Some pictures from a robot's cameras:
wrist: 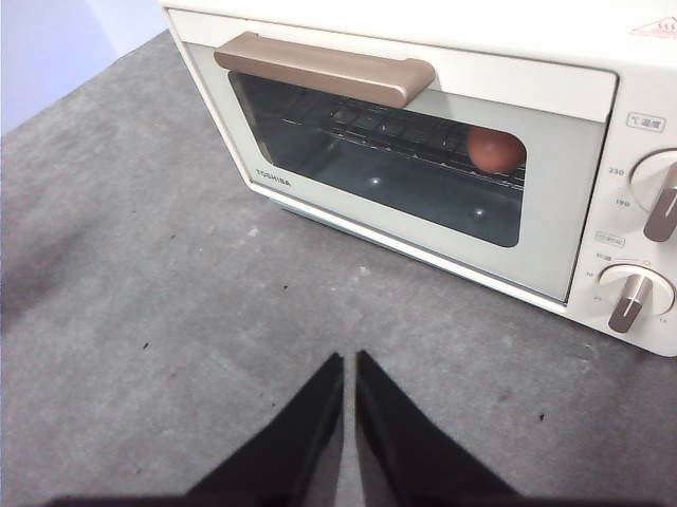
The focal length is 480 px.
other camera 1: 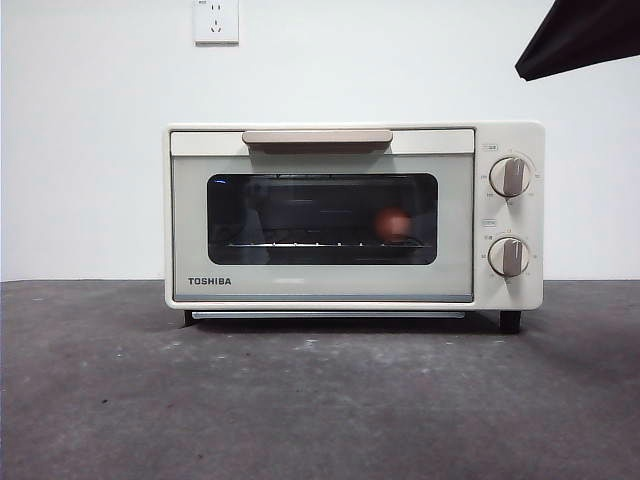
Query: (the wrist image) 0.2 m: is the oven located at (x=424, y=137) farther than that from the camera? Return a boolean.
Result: true
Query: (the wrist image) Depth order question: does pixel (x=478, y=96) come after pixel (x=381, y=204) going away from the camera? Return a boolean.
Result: false
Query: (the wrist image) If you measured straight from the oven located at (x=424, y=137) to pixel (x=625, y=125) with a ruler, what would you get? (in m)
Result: 0.244
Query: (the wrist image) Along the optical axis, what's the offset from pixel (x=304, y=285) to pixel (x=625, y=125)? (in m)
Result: -0.206
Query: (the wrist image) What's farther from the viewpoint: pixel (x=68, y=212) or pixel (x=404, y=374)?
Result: pixel (x=68, y=212)
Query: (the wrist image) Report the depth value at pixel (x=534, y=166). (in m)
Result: 0.240
